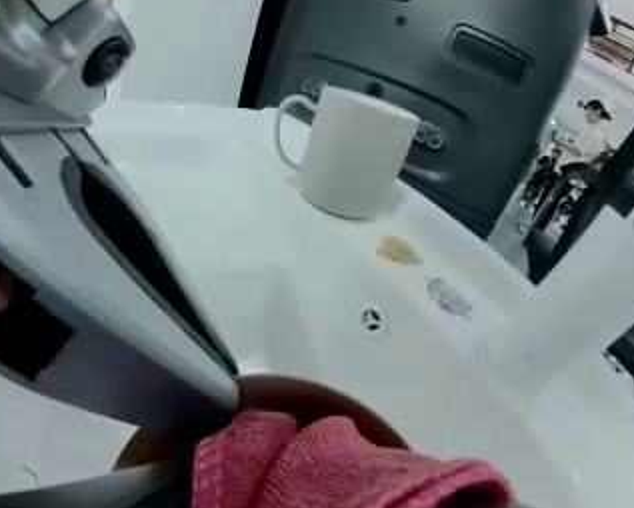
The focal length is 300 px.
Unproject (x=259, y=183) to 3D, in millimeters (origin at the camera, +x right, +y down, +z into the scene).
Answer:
(-61, -78, 321)

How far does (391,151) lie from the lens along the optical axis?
0.788 feet

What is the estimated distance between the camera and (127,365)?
0.055 metres

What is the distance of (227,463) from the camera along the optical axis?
62mm

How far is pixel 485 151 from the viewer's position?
477 mm

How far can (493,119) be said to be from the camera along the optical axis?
45.1 cm

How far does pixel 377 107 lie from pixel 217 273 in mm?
182

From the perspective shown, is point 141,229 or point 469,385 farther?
point 469,385

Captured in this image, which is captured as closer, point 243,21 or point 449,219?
point 449,219

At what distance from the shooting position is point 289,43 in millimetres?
560

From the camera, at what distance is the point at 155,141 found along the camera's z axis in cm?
33.6

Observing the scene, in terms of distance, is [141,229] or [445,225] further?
[445,225]

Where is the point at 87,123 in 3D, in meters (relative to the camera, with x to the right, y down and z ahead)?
(-0.081, -0.051, 0.089)

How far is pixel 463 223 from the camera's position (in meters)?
0.542

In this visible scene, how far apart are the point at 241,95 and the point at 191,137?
0.341 meters

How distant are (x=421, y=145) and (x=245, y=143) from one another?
1.003 ft

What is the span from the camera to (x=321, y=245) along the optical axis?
10.26 inches

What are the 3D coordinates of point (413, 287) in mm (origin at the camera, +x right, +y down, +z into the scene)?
(72, 23, 223)

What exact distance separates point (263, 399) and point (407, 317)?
0.471 ft

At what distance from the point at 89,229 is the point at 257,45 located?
693 mm

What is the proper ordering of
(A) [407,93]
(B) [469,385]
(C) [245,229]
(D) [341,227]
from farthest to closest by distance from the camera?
(A) [407,93], (C) [245,229], (D) [341,227], (B) [469,385]

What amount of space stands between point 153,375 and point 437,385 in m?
0.185

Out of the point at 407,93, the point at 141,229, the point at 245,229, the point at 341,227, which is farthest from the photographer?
the point at 407,93
